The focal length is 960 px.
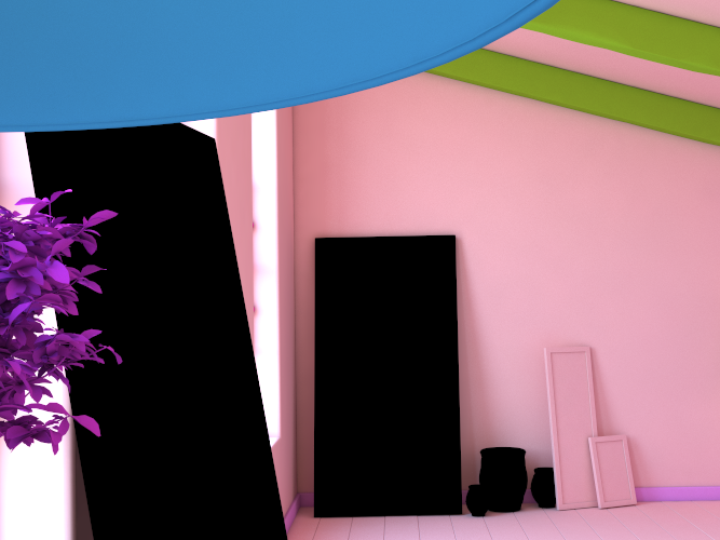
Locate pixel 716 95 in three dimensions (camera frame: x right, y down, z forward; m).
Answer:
(2.78, -1.36, 7.39)

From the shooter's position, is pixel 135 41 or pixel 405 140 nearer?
pixel 135 41

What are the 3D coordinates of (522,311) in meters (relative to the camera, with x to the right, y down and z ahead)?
(1.34, 0.34, 7.82)

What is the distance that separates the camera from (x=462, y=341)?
25.7ft

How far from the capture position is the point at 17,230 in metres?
0.98

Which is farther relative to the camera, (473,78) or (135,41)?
(473,78)

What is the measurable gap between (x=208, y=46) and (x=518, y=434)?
299 inches

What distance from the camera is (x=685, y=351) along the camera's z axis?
7.76 m

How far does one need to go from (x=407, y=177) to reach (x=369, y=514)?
2723 millimetres

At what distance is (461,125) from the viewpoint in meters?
7.90

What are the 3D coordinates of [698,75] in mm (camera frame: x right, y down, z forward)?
(2508, -1442, 7013)

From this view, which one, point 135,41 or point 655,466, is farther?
point 655,466

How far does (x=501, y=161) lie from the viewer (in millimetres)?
7880

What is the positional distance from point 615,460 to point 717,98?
118 inches

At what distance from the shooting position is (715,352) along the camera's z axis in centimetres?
774

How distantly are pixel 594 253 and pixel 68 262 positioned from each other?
20.3 ft

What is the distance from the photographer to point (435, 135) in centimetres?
791

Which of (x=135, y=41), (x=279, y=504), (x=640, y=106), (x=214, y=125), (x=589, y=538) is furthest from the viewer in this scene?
(x=640, y=106)

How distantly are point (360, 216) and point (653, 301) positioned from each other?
99.2 inches

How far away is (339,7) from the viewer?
1.33 feet

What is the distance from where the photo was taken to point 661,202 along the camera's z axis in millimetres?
7814

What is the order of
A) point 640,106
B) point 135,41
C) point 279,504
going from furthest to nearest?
point 640,106
point 279,504
point 135,41

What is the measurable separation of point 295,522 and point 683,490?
10.4 ft
